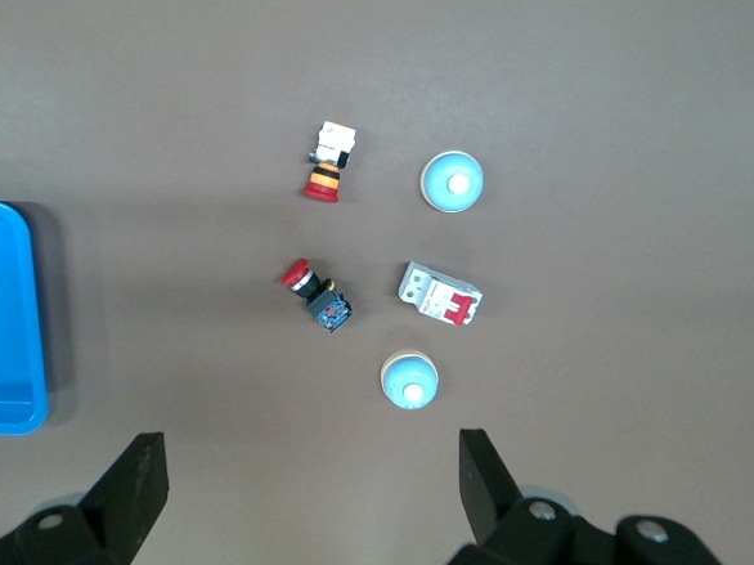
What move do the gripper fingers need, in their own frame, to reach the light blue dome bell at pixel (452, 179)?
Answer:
Right 11.9 centimeters; up 9.8 centimeters; forward 33.9 centimeters
